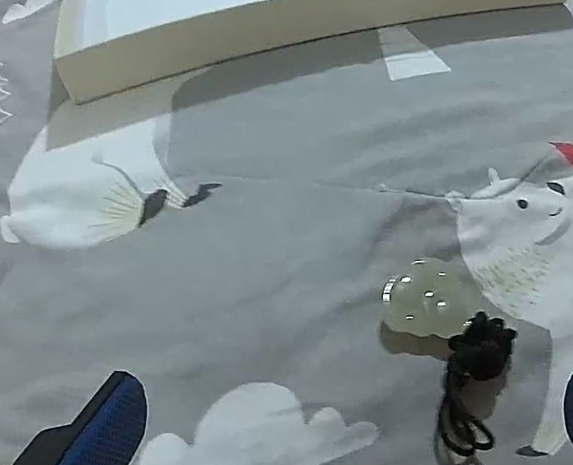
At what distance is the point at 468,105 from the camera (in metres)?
0.243

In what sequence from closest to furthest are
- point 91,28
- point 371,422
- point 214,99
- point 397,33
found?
point 371,422 → point 214,99 → point 397,33 → point 91,28

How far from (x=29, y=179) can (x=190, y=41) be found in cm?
11.1

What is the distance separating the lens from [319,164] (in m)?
0.228

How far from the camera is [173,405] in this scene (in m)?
0.172

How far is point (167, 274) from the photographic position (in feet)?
0.665

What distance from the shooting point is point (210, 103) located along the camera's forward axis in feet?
0.848

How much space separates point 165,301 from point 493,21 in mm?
253

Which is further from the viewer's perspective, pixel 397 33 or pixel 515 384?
pixel 397 33

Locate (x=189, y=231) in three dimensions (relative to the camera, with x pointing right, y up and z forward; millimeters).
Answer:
(-41, 1, 214)

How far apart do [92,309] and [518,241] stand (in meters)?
0.175

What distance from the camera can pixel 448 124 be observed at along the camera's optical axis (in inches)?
9.29

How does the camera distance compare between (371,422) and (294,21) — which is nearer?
(371,422)

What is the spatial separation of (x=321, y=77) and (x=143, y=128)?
0.096 meters

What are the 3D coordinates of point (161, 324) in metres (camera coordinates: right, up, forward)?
(-0.048, -0.035, 0.191)

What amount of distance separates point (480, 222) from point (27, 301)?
0.195 m

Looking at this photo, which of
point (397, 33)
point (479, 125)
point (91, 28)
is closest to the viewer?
point (479, 125)

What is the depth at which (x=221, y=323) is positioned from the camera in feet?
0.620

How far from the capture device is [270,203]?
0.218m

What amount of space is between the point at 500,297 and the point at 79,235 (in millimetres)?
179

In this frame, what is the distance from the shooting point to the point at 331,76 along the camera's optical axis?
0.862 ft

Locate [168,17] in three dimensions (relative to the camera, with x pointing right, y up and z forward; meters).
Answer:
(-0.080, 0.141, 0.314)

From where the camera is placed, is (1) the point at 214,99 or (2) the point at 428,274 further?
(1) the point at 214,99
